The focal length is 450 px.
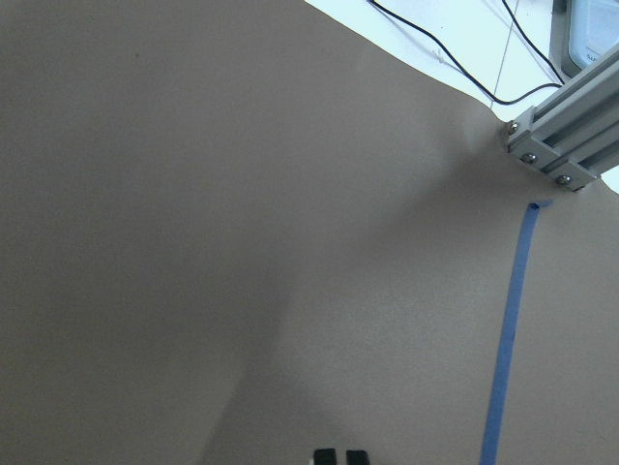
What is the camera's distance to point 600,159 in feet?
1.023

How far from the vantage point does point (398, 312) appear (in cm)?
25.9

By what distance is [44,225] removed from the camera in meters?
0.212

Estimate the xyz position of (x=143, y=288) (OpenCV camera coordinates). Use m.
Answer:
(-0.080, 0.025, 0.217)

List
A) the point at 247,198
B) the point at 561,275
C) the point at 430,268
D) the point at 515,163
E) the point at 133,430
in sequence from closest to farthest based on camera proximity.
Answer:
the point at 133,430, the point at 247,198, the point at 430,268, the point at 561,275, the point at 515,163

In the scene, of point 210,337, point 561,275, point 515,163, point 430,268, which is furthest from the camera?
point 515,163

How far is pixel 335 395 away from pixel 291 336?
0.121ft

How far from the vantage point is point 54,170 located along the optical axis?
22.3 cm

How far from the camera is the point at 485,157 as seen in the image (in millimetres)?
330

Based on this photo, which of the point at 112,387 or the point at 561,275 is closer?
the point at 112,387

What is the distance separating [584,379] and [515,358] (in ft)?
0.179

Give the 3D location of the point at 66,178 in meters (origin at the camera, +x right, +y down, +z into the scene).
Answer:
(-0.121, -0.028, 0.224)

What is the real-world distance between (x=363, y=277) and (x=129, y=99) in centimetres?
16.6

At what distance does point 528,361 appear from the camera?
277mm

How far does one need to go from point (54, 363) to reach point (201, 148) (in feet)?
0.428

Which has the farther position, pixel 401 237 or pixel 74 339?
pixel 401 237

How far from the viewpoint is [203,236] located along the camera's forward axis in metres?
0.236

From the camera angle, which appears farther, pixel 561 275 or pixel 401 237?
pixel 561 275

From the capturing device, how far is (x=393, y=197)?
0.944 ft

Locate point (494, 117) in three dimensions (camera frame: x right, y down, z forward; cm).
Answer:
(14.3, -9.1, 34.9)

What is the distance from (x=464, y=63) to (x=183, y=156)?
40.7 cm

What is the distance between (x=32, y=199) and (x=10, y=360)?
2.96 inches

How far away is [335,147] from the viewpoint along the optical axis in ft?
0.940
